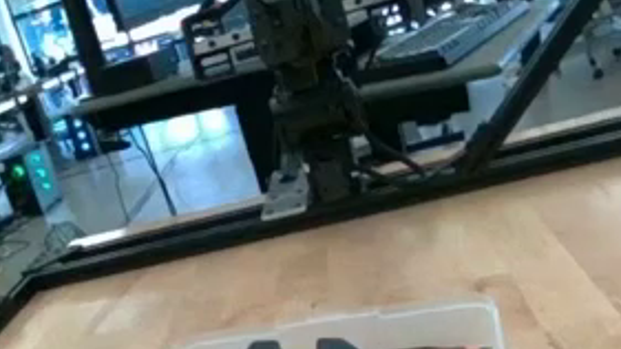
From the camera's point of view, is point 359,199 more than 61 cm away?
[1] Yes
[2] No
1
